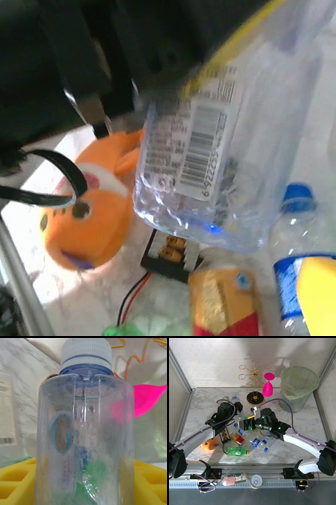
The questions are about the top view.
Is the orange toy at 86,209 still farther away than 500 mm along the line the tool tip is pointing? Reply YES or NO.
NO

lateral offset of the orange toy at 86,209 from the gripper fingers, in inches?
left: 2.1 in

